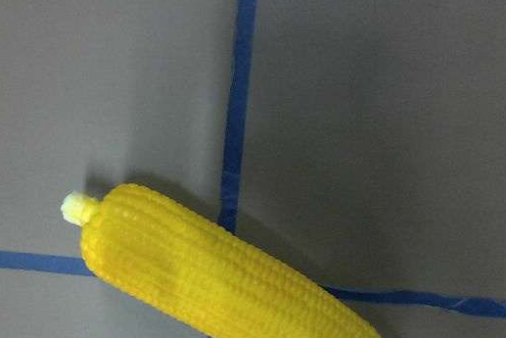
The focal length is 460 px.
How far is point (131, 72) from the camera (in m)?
0.257
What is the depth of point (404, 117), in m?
0.258
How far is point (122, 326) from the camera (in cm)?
28.5
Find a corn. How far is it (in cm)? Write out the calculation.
Location: (231, 288)
Edge pixels: (214, 337), (260, 250)
Span in pixels = sqrt((260 - 214)^2 + (337 - 250)^2) = 98 px
Actual span: about 5.1 cm
Distance = focal length * actual span / span in pixels = 460 * 5.1 / 98 = 23.9 cm
